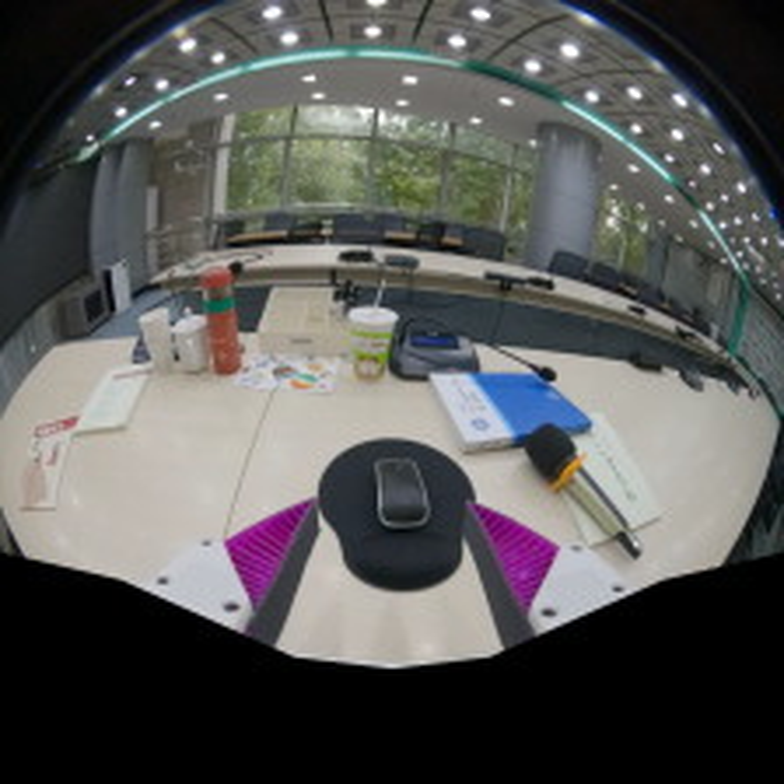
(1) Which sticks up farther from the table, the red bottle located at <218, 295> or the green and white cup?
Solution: the red bottle
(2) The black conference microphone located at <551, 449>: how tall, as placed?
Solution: 6.9 cm
